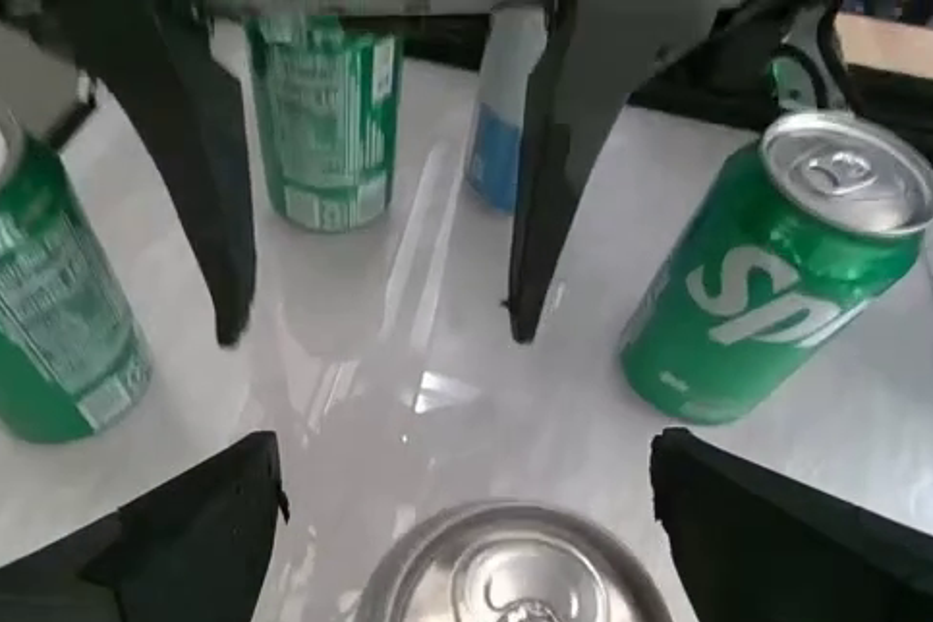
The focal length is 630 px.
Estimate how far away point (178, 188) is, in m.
0.141
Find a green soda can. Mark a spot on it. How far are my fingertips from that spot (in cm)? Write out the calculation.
Where the fingertips would meet: pixel (471, 456), depth ≈ 10.9 cm
Green soda can: pixel (800, 238), depth ≈ 18.7 cm
Ahead = object depth - fingertip depth = 18.7 - 10.9 = 7.8 cm
Right of the fingertips ≈ 10.7 cm
Down from the fingertips ≈ -5.2 cm
Straight-line distance = √(ahead² + right² + down²) = √(7.8² + 10.7² + (-5.2)²) = 14.2 cm
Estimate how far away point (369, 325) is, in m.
0.298
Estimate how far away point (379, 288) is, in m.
0.310
